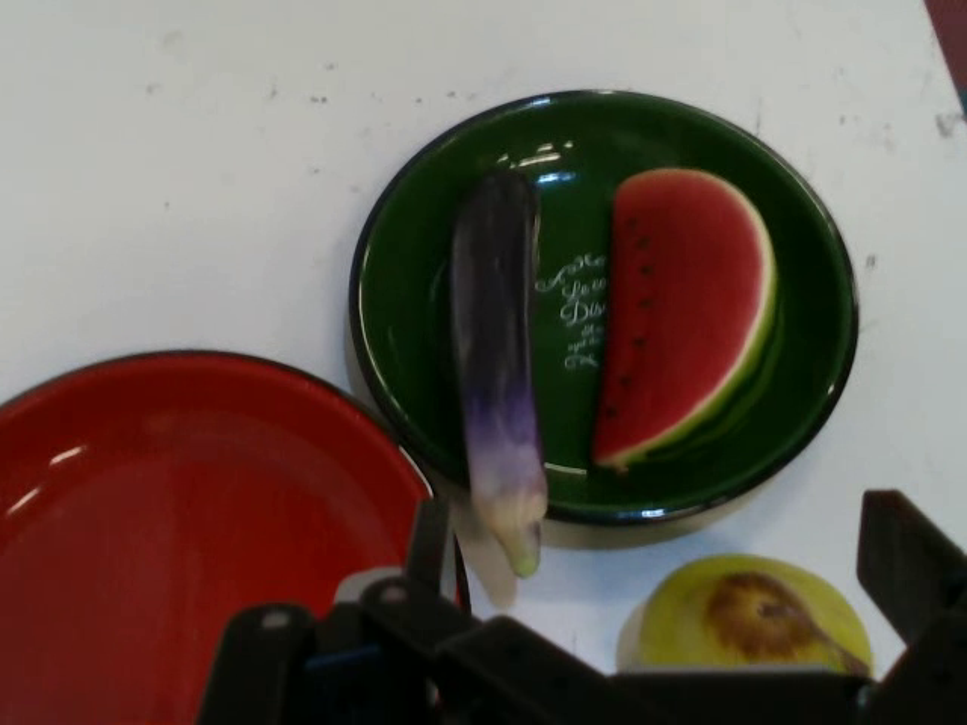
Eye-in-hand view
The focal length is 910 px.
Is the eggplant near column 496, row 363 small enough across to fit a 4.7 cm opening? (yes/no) yes
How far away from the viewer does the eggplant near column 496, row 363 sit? I'd estimate 36.2 cm.
